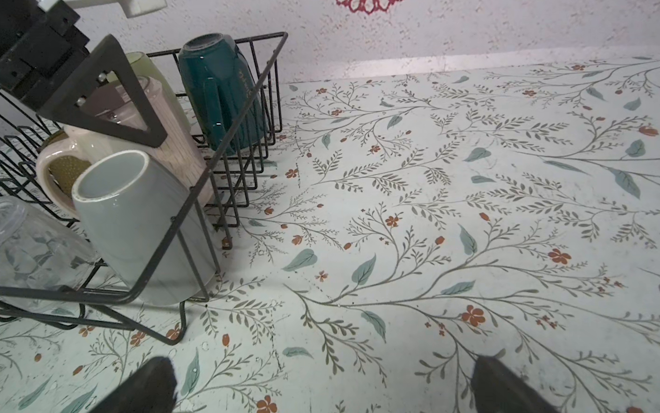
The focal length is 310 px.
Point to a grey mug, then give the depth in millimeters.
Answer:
[142,224], 211 millimeters

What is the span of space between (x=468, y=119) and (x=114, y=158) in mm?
387

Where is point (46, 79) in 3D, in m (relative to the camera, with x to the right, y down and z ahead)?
(-0.187, -0.079, 0.201)

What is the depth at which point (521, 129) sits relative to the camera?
371mm

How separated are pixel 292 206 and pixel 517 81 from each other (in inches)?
14.12

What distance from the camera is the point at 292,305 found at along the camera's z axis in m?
0.271

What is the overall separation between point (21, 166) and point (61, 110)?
44.0cm

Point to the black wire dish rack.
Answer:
(25,293)

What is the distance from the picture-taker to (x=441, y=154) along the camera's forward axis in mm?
366

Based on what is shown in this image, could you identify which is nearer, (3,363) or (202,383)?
(202,383)

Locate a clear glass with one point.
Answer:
[7, 240]

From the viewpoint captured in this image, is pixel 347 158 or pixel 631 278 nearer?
pixel 631 278

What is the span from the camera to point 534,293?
0.803ft

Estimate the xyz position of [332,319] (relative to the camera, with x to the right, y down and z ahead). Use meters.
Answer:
(0.002, 0.085, 0.257)

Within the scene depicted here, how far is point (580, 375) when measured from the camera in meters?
0.206

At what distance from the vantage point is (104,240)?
209mm

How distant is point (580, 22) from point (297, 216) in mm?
494

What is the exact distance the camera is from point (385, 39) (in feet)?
1.714

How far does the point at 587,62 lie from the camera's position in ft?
1.453

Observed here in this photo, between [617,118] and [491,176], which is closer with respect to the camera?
[491,176]
